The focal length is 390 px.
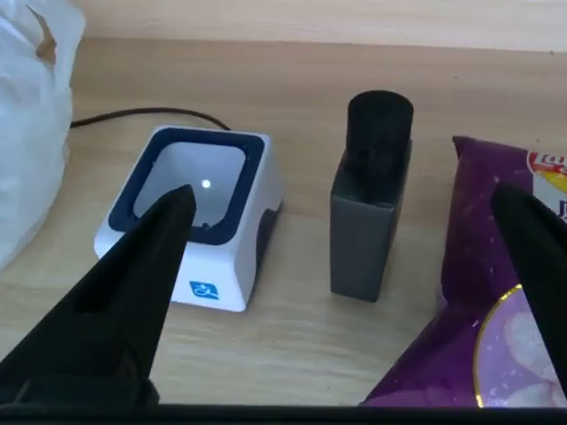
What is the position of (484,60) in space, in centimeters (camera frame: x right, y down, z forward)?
(23.4, -17.7, 42.8)

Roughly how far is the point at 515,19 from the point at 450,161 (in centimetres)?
20.3

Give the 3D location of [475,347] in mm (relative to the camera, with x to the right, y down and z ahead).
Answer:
(95, 67, 183)

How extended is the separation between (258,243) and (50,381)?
0.21 meters

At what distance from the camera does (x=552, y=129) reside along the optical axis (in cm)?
36.8

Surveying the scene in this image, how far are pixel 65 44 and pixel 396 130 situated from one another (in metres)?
0.31

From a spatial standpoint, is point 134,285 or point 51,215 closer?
point 134,285

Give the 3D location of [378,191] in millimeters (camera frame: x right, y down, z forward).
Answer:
(47, -10, 189)

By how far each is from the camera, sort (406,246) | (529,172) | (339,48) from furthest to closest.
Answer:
1. (339,48)
2. (406,246)
3. (529,172)

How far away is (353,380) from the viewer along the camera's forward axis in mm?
234

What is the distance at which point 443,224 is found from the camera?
301 mm

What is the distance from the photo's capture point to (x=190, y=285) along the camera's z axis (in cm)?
25.0

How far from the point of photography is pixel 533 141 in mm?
359

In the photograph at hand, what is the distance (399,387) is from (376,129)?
0.13m

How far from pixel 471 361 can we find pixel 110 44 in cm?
54.4

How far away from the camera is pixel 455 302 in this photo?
207 millimetres

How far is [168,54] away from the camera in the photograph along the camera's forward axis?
0.49 m

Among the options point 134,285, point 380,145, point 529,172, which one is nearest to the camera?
point 134,285

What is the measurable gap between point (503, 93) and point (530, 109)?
3.3 cm

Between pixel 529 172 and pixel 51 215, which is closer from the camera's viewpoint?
pixel 529 172

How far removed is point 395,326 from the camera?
0.831ft

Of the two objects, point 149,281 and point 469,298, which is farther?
point 469,298

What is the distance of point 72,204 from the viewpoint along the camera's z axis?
1.142 ft
